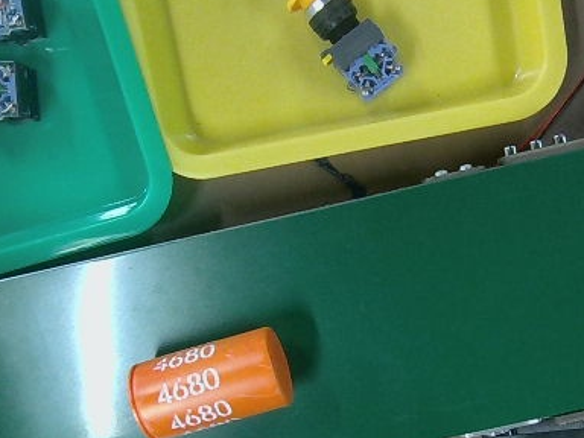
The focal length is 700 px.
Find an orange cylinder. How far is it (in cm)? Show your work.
Position in the image: (221, 382)
Edges: (133, 407), (286, 362)
Span in pixels = √((286 − 133)² + (407 − 362)²) = 159 px
Actual span ≈ 8.8 cm
Depth = focal length × actual span ÷ span in pixels = 700 × 8.8 ÷ 159 = 38.7 cm
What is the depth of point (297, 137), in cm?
43.4
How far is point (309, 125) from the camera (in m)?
0.457
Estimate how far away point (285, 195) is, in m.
0.466
